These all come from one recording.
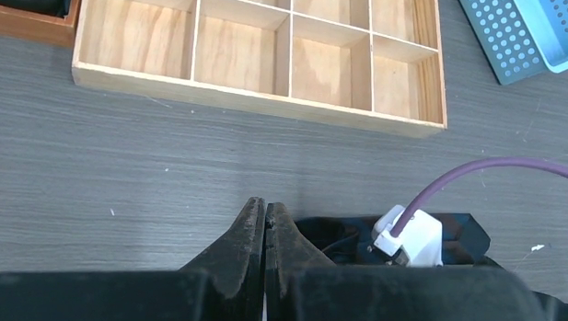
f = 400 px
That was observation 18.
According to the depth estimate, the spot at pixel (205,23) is 47.1 centimeters from the camera.
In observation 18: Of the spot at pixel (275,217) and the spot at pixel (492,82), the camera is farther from the spot at pixel (492,82).
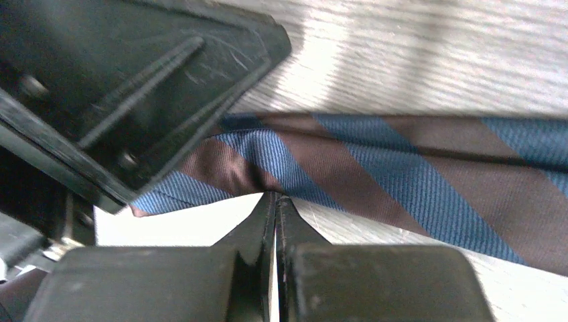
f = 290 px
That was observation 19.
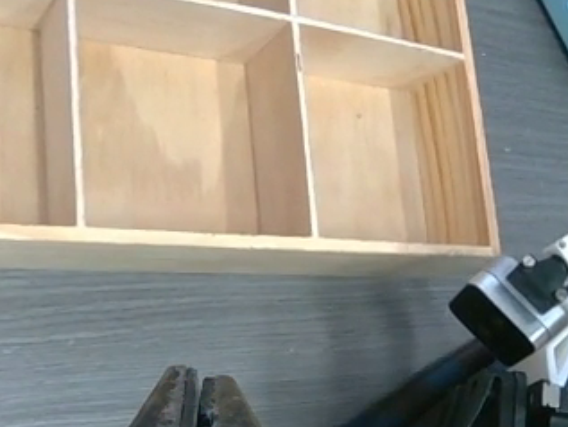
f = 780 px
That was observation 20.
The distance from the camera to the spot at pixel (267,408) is 36.9 centimeters.
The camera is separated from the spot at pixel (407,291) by 43.4 centimeters.
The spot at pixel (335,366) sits 39.5 centimeters from the camera.
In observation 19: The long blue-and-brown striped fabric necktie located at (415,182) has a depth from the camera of 11.1 centimeters.
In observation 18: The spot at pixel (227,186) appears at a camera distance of 44.4 centimeters.
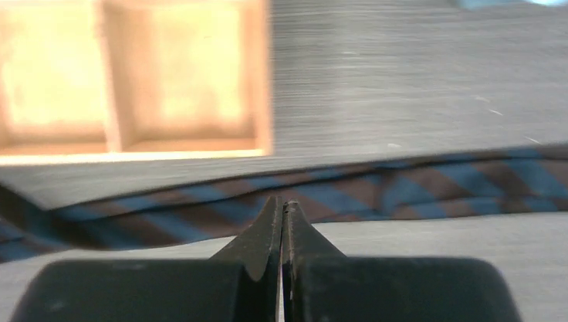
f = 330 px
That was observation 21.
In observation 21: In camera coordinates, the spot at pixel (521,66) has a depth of 28.6 centimeters.
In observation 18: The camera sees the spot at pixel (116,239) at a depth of 39.0 centimeters.
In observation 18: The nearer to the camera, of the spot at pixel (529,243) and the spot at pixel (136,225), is the spot at pixel (136,225).
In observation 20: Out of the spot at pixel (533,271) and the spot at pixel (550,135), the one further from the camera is the spot at pixel (550,135).
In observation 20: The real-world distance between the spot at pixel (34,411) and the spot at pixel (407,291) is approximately 21.5 centimeters.
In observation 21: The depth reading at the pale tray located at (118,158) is 24.9 centimeters.
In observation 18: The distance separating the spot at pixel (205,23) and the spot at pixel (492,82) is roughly 45.8 centimeters.
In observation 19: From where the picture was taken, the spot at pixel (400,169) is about 11.2 centimeters away.
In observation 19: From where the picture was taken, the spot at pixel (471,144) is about 10.0 centimeters away.
